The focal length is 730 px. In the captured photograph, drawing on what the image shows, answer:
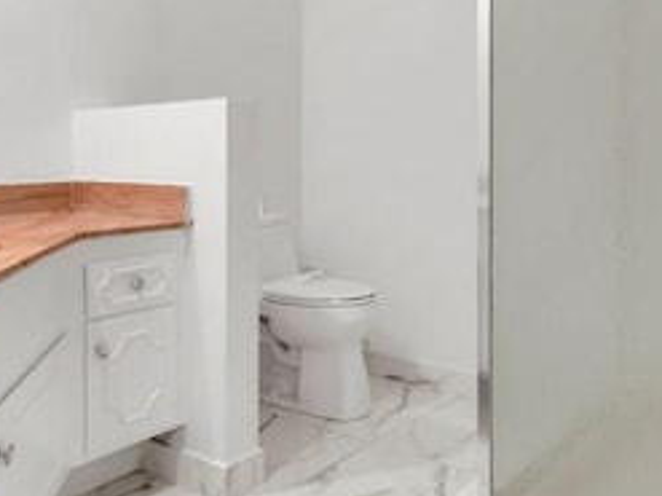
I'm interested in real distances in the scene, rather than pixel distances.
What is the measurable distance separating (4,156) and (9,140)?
0.17ft

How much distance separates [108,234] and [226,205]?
322 mm

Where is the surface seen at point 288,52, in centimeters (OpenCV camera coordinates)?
(-19, -90, 325)

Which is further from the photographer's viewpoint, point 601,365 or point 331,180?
point 331,180

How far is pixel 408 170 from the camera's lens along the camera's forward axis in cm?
308

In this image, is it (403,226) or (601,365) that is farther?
(403,226)

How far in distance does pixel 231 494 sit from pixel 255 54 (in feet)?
5.85

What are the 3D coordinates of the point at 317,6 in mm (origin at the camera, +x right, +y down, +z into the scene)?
(-60, -1121, 3256)

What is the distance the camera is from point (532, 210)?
5.28ft

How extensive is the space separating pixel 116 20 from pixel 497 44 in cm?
152

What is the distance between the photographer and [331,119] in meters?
3.29

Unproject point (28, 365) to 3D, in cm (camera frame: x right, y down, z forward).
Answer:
(-64, 24, 162)

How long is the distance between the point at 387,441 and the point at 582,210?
1273 mm

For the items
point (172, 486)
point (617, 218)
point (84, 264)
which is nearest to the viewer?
point (617, 218)

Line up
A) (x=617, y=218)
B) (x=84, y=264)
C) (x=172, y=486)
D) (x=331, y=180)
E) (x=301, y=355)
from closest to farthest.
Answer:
(x=617, y=218), (x=84, y=264), (x=172, y=486), (x=301, y=355), (x=331, y=180)

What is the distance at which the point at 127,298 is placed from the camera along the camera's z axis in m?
2.01

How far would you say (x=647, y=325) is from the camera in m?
1.48

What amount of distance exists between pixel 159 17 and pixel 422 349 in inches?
67.5

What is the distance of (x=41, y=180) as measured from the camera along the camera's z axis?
2.40m

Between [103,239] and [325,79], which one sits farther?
[325,79]

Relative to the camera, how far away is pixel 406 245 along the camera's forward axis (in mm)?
3136

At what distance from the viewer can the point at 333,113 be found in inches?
129

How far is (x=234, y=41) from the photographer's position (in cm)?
299
